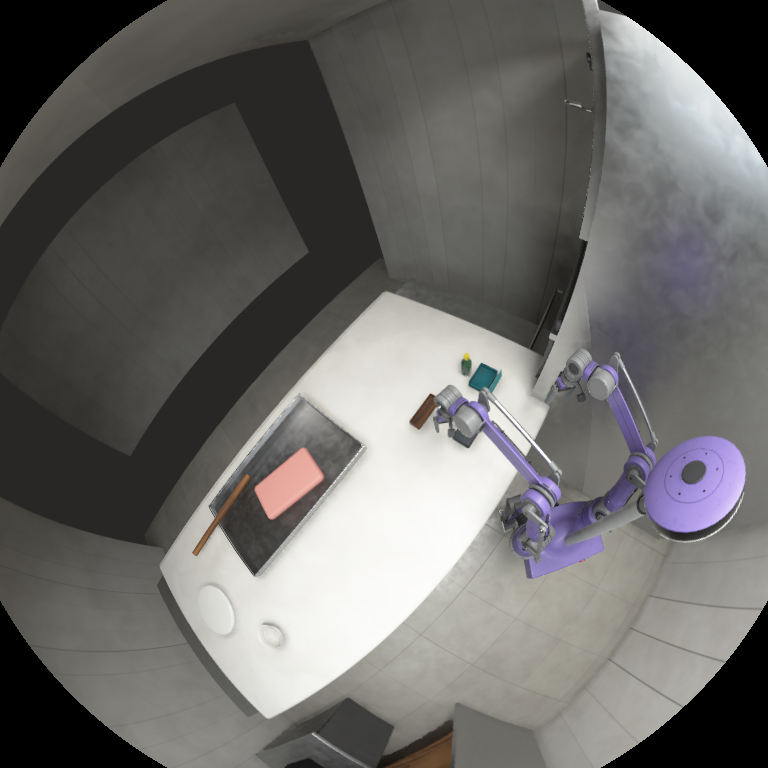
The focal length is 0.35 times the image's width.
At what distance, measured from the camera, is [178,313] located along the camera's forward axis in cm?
291.9

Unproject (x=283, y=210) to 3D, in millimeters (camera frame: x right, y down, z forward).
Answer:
(-1600, -2762, 3397)

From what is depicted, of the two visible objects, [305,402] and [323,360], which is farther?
[323,360]

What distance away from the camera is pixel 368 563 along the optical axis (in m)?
0.96

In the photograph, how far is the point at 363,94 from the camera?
3.907 ft

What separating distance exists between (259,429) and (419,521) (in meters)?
1.03

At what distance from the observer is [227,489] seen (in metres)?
1.28

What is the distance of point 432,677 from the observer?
3.452 ft

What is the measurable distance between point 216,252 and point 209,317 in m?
0.99

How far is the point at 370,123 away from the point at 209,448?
3.64m

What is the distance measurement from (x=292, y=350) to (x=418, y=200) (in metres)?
2.10

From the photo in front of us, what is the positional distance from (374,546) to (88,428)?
4539mm

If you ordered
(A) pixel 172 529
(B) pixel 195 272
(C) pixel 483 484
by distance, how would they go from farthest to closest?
(B) pixel 195 272, (A) pixel 172 529, (C) pixel 483 484

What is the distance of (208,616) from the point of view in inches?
33.58

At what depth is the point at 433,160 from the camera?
4.968 feet

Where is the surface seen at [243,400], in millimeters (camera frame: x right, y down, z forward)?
(-1620, 190, 2770)

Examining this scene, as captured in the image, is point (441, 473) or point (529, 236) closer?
point (441, 473)

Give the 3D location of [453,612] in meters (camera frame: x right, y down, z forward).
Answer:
(0.488, 1.604, 1.334)

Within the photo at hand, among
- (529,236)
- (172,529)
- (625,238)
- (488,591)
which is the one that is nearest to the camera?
(625,238)

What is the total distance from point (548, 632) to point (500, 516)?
107.6 centimetres

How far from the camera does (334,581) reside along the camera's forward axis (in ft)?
3.08

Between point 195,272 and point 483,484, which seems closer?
point 483,484

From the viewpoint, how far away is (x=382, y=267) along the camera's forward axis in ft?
11.09
